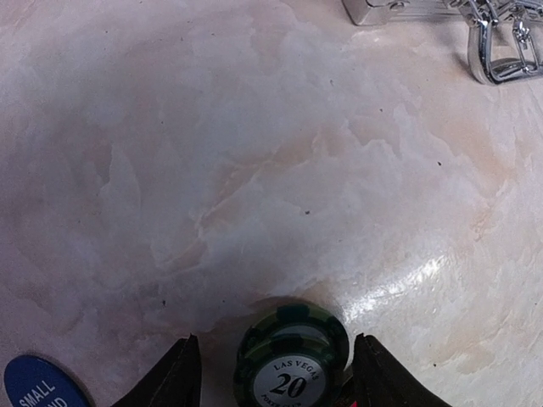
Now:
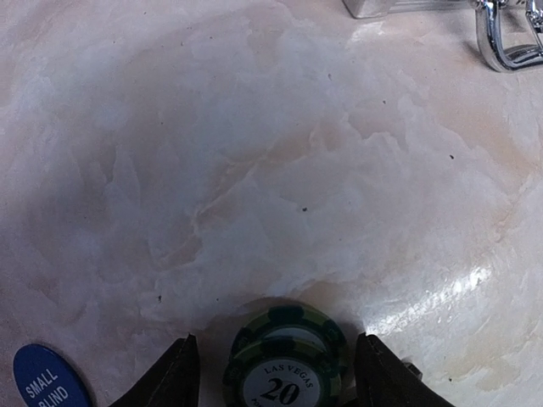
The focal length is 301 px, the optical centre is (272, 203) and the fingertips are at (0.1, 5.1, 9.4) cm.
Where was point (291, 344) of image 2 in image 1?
[299, 341]
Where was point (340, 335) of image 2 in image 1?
[342, 330]
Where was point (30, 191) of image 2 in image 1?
[15, 191]
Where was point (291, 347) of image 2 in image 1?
[299, 343]
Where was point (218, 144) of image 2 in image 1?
[222, 146]
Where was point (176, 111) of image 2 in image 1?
[177, 110]
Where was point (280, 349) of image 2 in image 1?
[289, 346]
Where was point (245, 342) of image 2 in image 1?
[254, 341]
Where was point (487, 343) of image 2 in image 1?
[466, 331]
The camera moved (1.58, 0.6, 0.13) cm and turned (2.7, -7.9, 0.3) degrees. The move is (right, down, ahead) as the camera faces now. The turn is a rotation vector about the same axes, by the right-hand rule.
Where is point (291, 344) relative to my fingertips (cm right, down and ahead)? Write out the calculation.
Match in image 1: (299, 341)
Lens distortion: large, but it has little effect on this depth
Without the rotation = (299, 341) rotated by (-2.7, 7.9, -0.3) degrees = (344, 362)
Parallax in x = 344 − 291 = 53 px
Pixels from centre = 344 − 272 = 72 px
Depth = (focal length × move right − pixels from centre × move ahead) / parallax = (301 × 1.58 − 72 × 0.13) / 53 = (475.58 − 9.36) / 53 = 466.22 / 53 = 8.8 cm
Right of the camera ≈ 0.6 cm
Down from the camera ≈ 4.5 cm
Offset = (right, down, depth) − fingertips = (0.6, 4.5, 8.8) − (0.1, 5.1, 9.4) = (0.5, -0.6, -0.6) cm
Between the fingers? yes
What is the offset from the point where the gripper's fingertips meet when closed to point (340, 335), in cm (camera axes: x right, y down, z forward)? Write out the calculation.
Match in image 1: (342, 330)
Lens distortion: large, but it has little effect on this depth
Without the rotation = (342, 330) rotated by (-2.7, 7.9, -0.3) degrees = (390, 353)
Parallax in x = 390 − 340 = 50 px
Pixels from centre = 390 − 272 = 118 px
Depth = (focal length × move right − pixels from centre × move ahead) / parallax = (301 × 1.58 − 118 × 0.13) / 50 = (475.58 − 15.34) / 50 = 460.24 / 50 = 9.2 cm
Right of the camera ≈ 2.3 cm
Down from the camera ≈ 4.4 cm
Offset = (right, down, depth) − fingertips = (2.3, 4.4, 9.2) − (0.1, 5.1, 9.4) = (2.2, -0.7, -0.2) cm
Between the fingers? maybe
